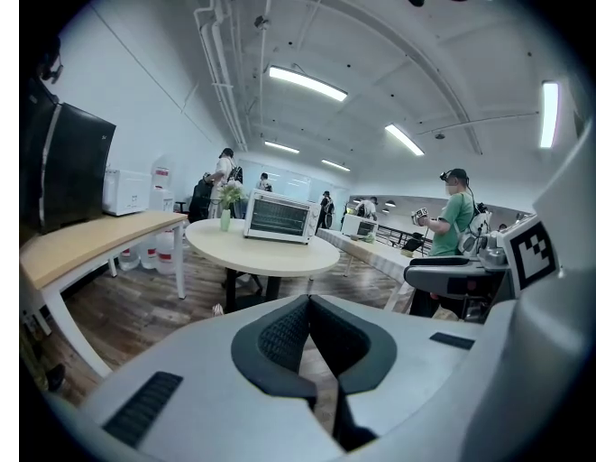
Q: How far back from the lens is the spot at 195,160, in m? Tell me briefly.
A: Estimated at 2.34 m.
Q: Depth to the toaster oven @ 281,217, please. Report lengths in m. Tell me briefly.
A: Maybe 0.82 m.
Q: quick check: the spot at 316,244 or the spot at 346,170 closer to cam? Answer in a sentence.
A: The spot at 316,244 is nearer the lens.
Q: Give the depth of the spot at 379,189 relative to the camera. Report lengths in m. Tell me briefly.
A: Depth: 5.68 m.
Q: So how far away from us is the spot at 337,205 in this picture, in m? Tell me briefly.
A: Depth: 6.62 m.
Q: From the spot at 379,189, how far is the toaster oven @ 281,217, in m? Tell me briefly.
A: Roughly 6.12 m.
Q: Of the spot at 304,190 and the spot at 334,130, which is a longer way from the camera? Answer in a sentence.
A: The farther one is the spot at 304,190.
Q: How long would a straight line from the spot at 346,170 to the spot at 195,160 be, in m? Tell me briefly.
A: Somewhere around 6.29 m.
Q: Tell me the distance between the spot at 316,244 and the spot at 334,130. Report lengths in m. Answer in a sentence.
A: The distance is about 5.18 m.
